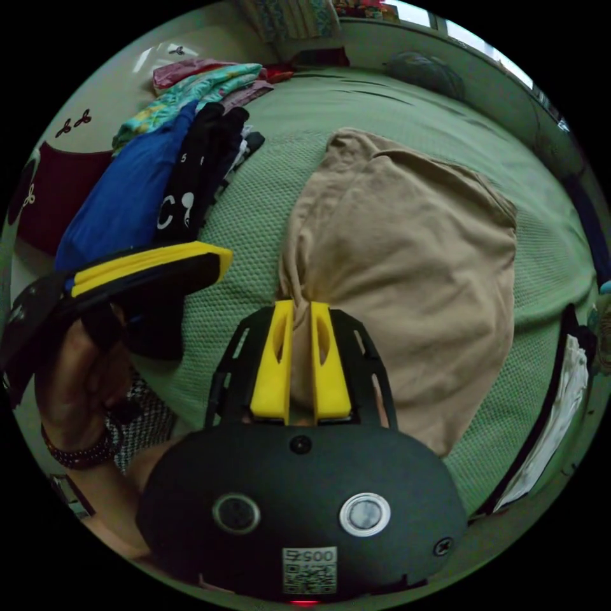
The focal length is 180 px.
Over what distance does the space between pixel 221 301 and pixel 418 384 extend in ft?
0.780

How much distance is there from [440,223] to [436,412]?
20.7cm

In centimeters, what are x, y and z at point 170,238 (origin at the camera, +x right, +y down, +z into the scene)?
(-15.5, -8.1, 15.8)

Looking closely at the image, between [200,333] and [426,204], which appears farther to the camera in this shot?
[200,333]

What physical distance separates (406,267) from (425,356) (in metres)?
0.089

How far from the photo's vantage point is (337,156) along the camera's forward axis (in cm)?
18.0

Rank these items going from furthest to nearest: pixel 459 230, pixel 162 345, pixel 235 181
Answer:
pixel 235 181 → pixel 162 345 → pixel 459 230

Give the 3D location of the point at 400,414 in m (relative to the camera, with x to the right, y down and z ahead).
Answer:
(0.097, 0.109, 0.152)

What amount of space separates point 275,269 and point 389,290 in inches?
4.72

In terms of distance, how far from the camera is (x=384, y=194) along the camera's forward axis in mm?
158

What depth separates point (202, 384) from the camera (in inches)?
7.82

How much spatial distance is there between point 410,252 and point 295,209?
0.447 feet

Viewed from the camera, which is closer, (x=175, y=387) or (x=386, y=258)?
(x=386, y=258)

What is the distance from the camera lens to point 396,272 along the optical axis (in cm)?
15.4

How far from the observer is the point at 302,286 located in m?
0.174

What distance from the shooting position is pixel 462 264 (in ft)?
0.474

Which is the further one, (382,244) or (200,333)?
(200,333)

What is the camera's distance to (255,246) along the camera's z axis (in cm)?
19.6

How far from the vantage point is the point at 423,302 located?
0.151m

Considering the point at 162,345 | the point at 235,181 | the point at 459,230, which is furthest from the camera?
the point at 235,181

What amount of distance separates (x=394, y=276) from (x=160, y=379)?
361 mm

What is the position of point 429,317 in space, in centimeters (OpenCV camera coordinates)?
(12.0, 0.8, 15.1)

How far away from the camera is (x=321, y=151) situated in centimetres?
21.2
